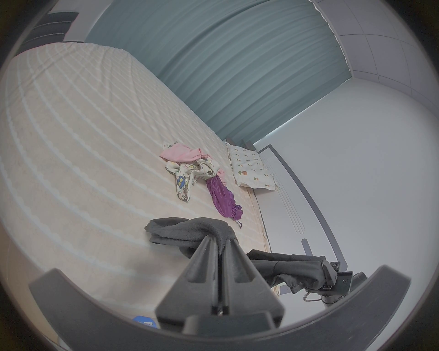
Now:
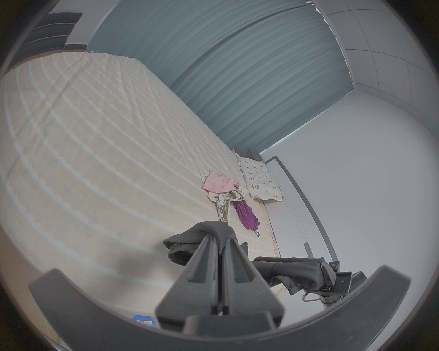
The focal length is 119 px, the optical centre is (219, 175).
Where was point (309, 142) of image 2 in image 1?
[305, 129]
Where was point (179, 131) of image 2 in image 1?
[150, 105]
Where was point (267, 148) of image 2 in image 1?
[261, 139]
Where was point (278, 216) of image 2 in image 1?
[271, 208]
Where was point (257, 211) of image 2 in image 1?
[244, 200]
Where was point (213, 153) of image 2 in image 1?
[192, 133]
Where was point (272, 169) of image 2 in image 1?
[266, 158]
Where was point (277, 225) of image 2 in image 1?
[269, 219]
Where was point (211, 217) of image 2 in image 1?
[162, 188]
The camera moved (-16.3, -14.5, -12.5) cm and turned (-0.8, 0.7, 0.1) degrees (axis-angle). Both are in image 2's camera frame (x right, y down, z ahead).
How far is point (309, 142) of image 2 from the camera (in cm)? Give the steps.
Same point in image 1: (305, 129)
Lens distortion: too large to triangulate
Estimated depth ~ 132.7 cm
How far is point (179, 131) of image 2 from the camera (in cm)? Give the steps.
Same point in image 1: (150, 105)
Lens distortion: too large to triangulate
Estimated depth ~ 69.1 cm
